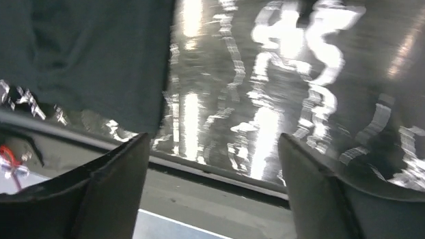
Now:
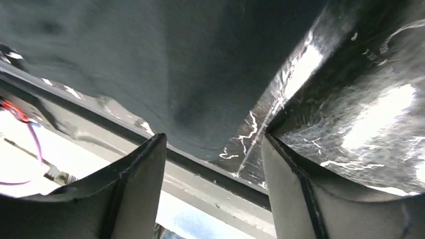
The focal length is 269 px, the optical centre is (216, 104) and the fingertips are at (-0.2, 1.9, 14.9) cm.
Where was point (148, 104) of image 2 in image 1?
[113, 104]
